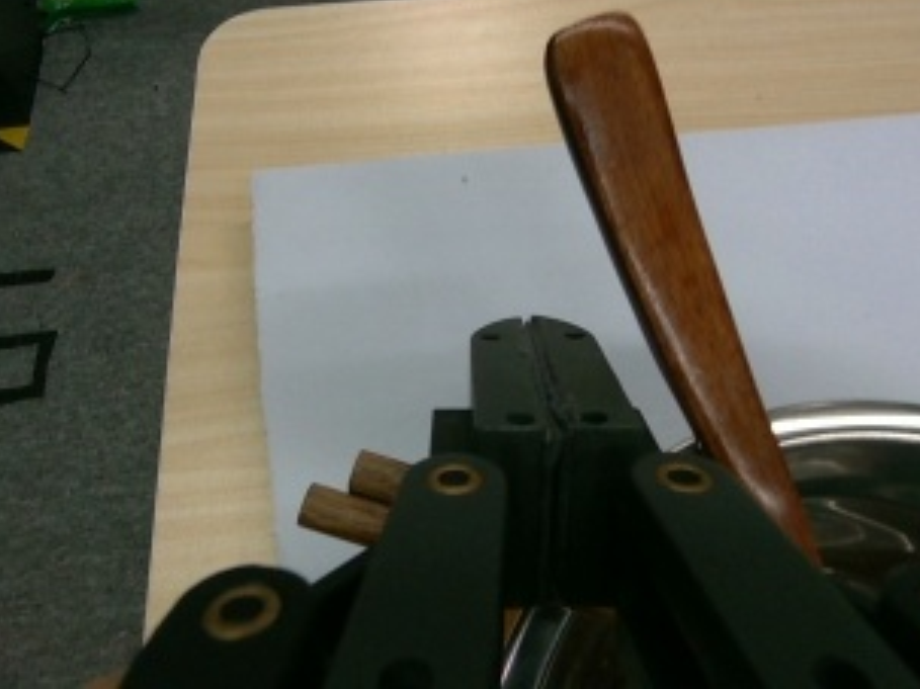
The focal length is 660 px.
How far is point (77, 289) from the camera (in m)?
0.918
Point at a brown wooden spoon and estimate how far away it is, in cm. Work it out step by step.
Pixel: (657, 247)
Edge pixels: (634, 311), (721, 282)
Apparent size = sqrt((721 - 634)^2 + (311 - 282)^2) = 92 px
Real size: about 1.4 cm
Depth = focal length * real size / apparent size = 660 * 1.4 / 92 = 10.0 cm
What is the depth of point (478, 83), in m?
0.239
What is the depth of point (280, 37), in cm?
24.9
